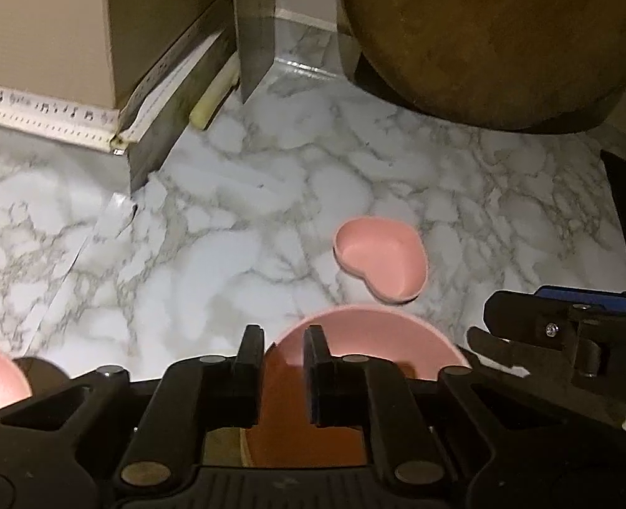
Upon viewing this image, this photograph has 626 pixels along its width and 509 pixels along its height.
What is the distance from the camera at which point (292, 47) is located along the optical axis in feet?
1.583

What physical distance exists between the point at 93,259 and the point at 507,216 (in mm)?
372

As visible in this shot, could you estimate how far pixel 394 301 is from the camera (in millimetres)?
342

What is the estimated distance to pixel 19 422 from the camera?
0.225 feet

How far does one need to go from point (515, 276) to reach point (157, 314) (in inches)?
11.78

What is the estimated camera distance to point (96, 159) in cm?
31.9

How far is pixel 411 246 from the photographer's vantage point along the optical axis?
36.1 centimetres

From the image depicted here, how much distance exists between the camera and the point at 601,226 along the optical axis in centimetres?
46.1

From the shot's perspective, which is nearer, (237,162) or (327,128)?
(237,162)

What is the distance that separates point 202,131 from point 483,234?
275 mm

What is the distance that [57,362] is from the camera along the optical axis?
0.267 m

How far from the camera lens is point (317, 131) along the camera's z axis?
0.440 m

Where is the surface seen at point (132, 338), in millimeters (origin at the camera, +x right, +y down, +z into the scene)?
(-118, 57, 291)

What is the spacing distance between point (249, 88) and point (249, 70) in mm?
20

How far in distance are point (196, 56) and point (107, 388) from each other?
36.8 centimetres

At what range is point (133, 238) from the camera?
33.3 centimetres

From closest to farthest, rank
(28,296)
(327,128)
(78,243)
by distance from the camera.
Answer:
1. (28,296)
2. (78,243)
3. (327,128)

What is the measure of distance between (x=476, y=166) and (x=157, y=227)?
0.323m

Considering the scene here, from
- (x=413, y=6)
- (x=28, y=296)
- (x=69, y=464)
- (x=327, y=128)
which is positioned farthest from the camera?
(x=327, y=128)

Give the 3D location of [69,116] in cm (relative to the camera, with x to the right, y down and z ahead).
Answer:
(-18.2, -10.2, 30.6)

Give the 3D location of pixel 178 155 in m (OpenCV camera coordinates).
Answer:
(-0.116, -0.086, 0.388)

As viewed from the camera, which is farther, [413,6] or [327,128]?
[327,128]

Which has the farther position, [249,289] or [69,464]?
[249,289]
